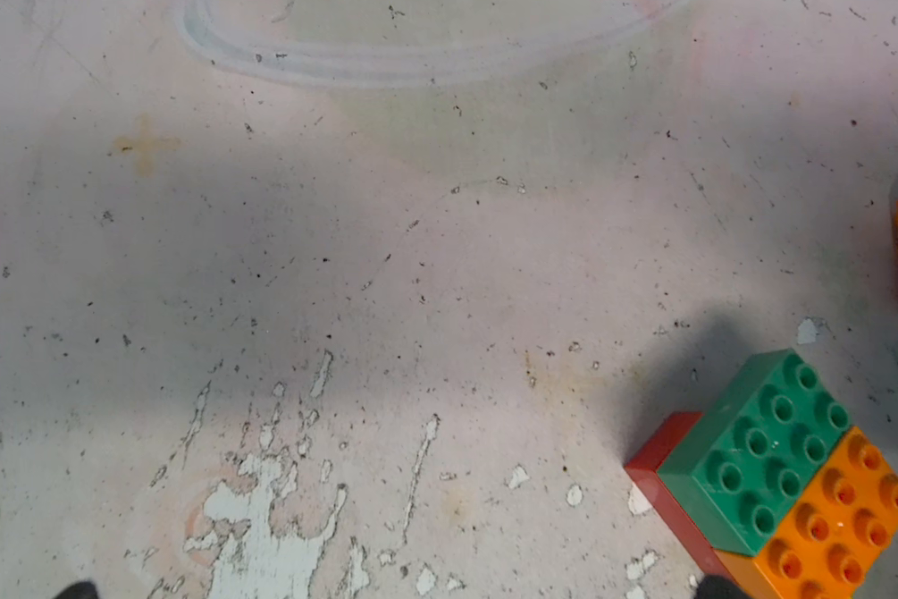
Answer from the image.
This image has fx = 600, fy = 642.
the red brick at (661, 479) horizontal side vs hand: right
hand lateral shift for the dark green brick at (756, 452) (centimetres): 12.2 to the right
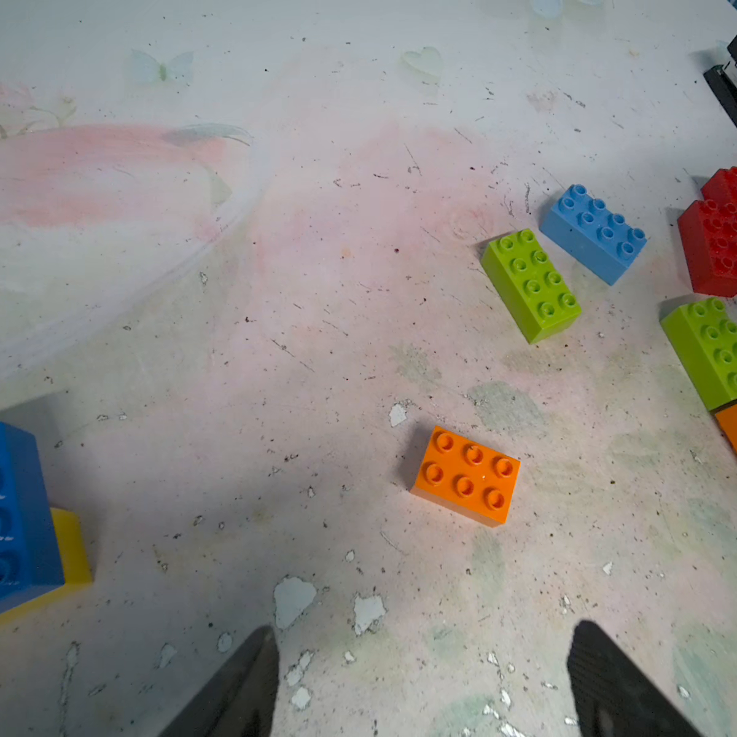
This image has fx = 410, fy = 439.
the lone orange brick at (467, 474) horizontal side vs hand: right
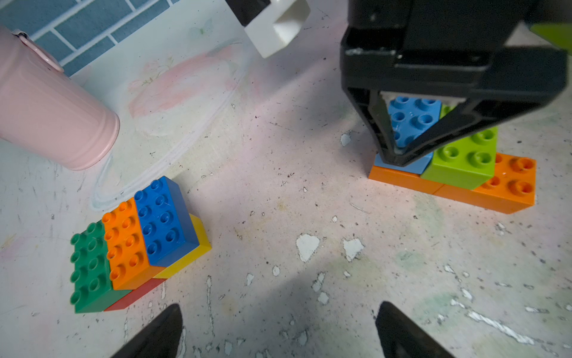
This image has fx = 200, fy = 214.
the lime brick at (461, 161) horizontal side vs hand: right
